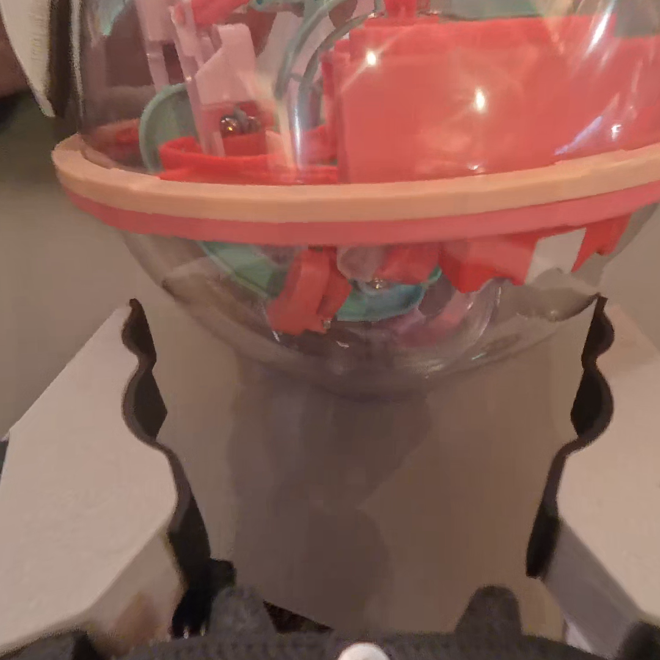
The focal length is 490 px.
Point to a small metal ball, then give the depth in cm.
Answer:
(235, 123), 8.1 cm

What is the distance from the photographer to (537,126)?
0.072 m

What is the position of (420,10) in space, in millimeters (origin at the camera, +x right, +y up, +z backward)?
(14, 49, -75)

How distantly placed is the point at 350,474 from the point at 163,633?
0.125m

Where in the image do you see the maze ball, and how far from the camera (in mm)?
(418, 79), 71 mm

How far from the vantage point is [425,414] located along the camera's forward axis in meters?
0.199

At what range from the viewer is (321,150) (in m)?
0.075

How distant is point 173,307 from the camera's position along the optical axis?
9.19 inches

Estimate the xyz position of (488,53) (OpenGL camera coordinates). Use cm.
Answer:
(2.4, 4.1, -7.1)

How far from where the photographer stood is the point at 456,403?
0.654ft

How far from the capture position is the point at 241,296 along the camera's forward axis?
0.322ft

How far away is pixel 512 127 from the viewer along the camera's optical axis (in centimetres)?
7.2

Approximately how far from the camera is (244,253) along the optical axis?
0.088 metres
